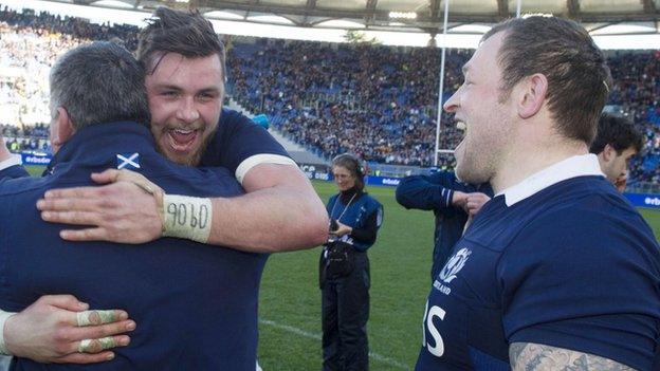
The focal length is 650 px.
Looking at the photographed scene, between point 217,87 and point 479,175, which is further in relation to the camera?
point 217,87

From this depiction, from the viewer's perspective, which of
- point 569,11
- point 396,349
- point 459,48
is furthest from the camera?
point 459,48

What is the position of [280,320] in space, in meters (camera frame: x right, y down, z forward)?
(-0.64, 1.75, 8.37)

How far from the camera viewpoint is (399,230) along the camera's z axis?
17750 mm

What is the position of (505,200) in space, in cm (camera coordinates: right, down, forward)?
(54, 5, 199)

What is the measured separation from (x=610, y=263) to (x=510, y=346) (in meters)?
0.31

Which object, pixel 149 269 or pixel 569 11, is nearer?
pixel 149 269

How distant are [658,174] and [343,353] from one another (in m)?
31.9

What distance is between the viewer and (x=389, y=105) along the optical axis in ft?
156

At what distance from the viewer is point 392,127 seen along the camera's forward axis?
4528cm

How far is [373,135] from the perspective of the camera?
144ft

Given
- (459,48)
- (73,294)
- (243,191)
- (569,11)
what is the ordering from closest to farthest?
(73,294) < (243,191) < (569,11) < (459,48)

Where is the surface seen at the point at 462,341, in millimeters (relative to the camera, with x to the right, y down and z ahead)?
(376, 443, 1830)

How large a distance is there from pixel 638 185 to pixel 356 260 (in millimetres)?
25747

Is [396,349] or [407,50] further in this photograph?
[407,50]

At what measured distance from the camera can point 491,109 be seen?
2008 mm

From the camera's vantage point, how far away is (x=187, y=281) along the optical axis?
189 centimetres

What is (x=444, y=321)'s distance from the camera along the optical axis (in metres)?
1.90

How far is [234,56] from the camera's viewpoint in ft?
164

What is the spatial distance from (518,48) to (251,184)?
973 millimetres

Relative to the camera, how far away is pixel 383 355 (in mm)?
7211

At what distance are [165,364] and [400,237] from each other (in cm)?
1490

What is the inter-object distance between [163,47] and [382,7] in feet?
138
